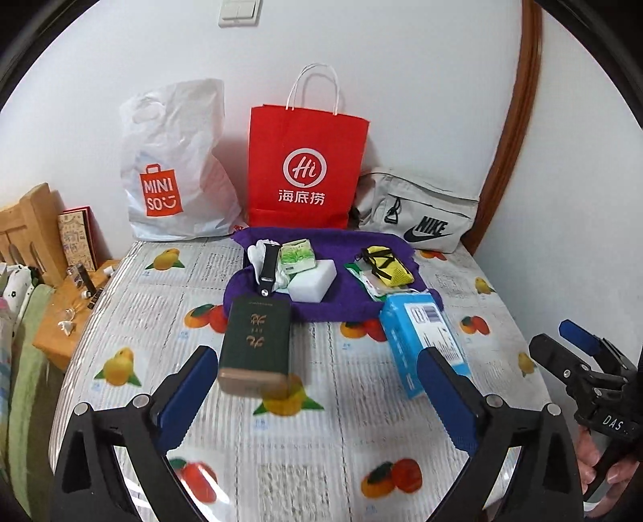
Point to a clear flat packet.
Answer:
(370, 281)

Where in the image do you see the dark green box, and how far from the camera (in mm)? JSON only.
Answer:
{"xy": [257, 345], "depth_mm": 266}

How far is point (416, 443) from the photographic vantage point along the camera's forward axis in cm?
25.2

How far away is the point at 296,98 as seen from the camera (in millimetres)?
448

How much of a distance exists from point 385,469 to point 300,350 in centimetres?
20.4

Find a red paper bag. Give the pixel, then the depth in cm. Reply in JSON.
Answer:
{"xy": [306, 169], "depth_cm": 45.3}

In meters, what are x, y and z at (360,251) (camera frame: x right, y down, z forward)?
(0.093, -0.058, 0.527)

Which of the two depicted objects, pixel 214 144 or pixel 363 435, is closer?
pixel 363 435

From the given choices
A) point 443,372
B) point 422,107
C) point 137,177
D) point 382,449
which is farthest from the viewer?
point 422,107

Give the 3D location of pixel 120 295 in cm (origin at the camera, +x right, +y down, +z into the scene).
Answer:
(-35.2, 2.9, 33.8)

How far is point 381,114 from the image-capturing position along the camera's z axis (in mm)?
491

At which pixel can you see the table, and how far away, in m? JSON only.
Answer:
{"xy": [281, 462], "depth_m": 0.221}

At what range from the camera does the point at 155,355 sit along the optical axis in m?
0.282

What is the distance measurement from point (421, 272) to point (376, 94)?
1.445 feet

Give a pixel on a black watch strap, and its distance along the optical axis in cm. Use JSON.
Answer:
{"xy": [267, 269], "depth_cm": 40.1}

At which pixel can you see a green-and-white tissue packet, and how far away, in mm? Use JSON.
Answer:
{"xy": [297, 257], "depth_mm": 396}

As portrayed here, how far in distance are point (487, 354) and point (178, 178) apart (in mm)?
645

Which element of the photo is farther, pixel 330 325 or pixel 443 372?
pixel 330 325

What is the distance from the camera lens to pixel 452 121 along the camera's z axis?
0.502 meters

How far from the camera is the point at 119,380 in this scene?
237 mm

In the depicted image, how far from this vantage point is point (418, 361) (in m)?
0.106

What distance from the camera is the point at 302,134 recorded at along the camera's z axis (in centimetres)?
40.5

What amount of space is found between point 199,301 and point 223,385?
0.169 meters
